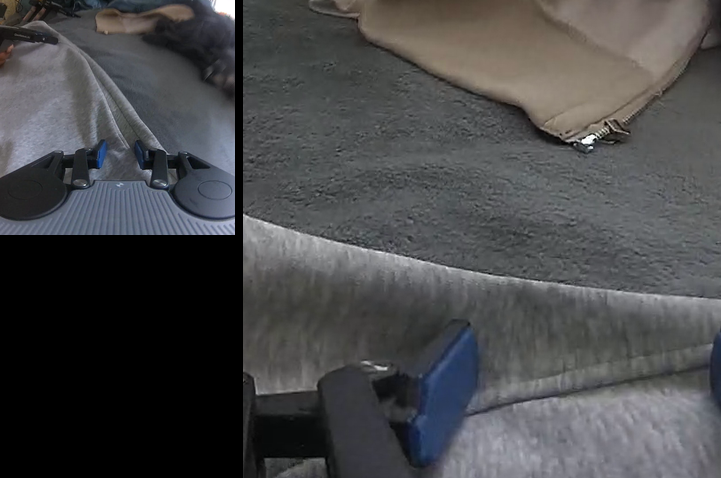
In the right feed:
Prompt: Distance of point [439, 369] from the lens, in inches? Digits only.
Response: 4.7

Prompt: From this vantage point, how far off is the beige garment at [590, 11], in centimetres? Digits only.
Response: 35.2

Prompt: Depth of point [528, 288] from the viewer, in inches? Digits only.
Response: 6.1

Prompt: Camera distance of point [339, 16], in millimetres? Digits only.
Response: 349

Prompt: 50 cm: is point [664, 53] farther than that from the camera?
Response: No.

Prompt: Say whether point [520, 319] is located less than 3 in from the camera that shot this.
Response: No.

